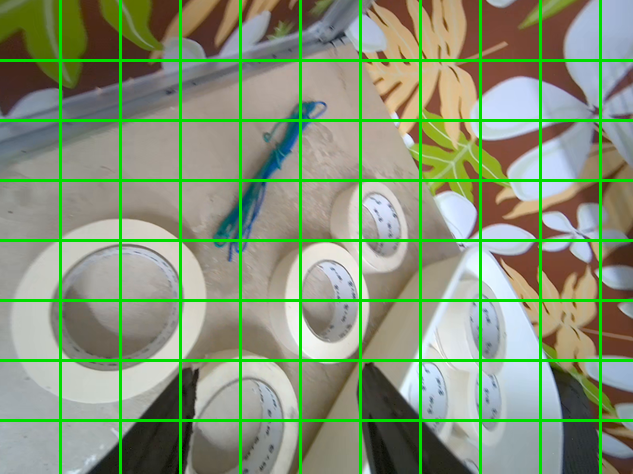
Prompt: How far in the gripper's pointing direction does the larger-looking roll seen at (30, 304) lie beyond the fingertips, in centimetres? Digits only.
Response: 6.4

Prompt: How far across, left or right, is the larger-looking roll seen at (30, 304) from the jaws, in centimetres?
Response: 15.5 left

